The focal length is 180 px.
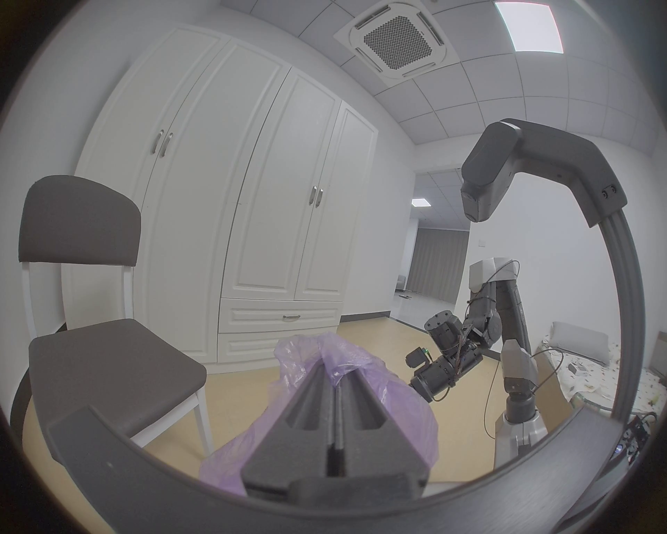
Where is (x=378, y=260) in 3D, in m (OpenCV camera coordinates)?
(0.608, -0.097, 2.368)

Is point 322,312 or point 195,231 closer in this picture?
point 195,231

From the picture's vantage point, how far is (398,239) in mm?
2590

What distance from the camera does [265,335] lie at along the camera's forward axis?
932 millimetres

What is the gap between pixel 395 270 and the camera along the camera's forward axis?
2680mm

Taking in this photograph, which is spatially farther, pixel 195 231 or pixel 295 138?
pixel 295 138

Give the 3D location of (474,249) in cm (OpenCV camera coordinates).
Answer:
(173.6, -22.7, 186.7)

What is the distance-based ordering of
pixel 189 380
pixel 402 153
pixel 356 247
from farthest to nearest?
pixel 402 153
pixel 356 247
pixel 189 380

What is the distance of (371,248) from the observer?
2235mm

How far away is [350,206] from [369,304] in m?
1.60

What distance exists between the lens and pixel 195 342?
693mm

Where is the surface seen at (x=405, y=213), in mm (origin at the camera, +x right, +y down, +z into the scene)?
(1128, -842, 2621)

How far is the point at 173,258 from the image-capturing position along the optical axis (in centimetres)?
59.4

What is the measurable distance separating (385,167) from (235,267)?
87.35 inches

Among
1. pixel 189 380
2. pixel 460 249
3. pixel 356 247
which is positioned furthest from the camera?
pixel 460 249

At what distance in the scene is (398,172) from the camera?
234.6cm

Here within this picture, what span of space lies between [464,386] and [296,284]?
1462 mm

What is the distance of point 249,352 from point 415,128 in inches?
132.90

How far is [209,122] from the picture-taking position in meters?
0.55

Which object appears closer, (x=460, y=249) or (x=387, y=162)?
(x=387, y=162)

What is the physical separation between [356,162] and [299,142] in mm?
430

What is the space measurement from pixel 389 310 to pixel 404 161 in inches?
93.15

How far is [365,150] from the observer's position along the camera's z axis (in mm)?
1145
